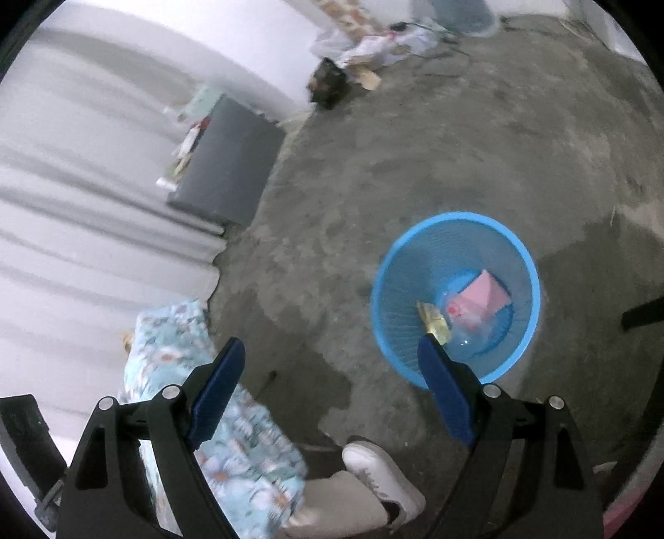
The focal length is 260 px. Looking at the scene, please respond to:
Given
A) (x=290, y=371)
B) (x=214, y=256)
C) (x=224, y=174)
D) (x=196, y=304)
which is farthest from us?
(x=214, y=256)

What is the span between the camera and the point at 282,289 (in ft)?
2.98

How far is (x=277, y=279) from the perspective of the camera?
0.94m

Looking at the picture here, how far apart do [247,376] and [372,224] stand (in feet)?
2.47

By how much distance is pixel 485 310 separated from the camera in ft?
1.37

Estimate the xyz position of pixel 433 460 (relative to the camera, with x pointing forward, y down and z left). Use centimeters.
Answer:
(42.4, 41.8, -23.3)

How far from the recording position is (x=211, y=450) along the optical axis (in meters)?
0.24

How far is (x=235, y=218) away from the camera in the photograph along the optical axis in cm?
113.2

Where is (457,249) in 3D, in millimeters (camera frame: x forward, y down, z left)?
(401, -43, -221)

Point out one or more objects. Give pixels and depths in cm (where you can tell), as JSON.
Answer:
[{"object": "yellow snack packet", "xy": [433, 321], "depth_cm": 45.2}, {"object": "floral bedding", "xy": [232, 439], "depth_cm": 27.5}, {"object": "clear plastic cup", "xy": [467, 331]}, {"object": "pink wrapper", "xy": [483, 294], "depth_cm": 42.4}]

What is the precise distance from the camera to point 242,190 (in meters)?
1.12

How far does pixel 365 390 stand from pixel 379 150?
717 millimetres

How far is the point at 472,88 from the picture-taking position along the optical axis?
539 mm

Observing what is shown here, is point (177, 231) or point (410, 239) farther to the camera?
point (177, 231)

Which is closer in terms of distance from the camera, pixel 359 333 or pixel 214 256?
pixel 359 333

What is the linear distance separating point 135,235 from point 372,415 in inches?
50.09

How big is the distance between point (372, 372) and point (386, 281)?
30.9cm

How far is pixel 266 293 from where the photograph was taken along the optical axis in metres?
0.97
